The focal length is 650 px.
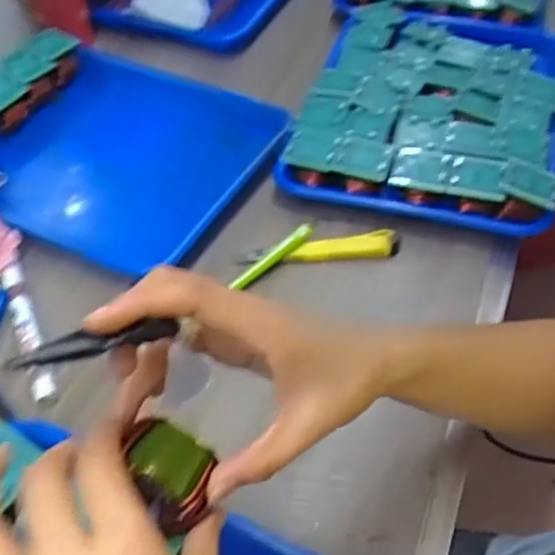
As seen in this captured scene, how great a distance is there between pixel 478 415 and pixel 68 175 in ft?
1.638

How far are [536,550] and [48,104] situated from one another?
658 millimetres

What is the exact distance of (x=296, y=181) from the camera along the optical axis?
1.949 feet

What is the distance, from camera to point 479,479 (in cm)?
73.7

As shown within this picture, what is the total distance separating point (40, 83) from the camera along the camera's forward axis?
720mm

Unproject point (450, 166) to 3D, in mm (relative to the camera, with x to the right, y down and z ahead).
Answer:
(149, -96, 562)

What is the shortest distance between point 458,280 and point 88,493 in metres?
0.397

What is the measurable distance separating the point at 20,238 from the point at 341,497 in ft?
1.108

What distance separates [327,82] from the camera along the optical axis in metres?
0.652

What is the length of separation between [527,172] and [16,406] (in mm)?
444

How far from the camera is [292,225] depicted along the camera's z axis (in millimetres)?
625

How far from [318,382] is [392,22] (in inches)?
22.92

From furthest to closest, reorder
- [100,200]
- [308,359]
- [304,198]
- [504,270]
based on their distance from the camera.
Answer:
[100,200] → [304,198] → [504,270] → [308,359]

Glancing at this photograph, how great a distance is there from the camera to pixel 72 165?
703mm

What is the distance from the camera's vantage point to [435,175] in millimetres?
557

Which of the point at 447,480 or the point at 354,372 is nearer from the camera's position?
the point at 354,372

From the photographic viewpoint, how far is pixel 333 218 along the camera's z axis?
60.1 centimetres

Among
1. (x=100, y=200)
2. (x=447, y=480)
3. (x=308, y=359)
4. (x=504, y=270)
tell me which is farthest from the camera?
(x=100, y=200)

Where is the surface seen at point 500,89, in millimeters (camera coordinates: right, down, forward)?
(218, -183, 637)

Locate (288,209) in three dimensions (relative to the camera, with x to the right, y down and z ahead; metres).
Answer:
(0.011, -0.064, 0.615)

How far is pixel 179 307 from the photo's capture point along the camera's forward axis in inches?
9.95

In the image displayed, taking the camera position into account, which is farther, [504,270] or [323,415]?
[504,270]

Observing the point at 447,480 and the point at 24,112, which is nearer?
the point at 447,480
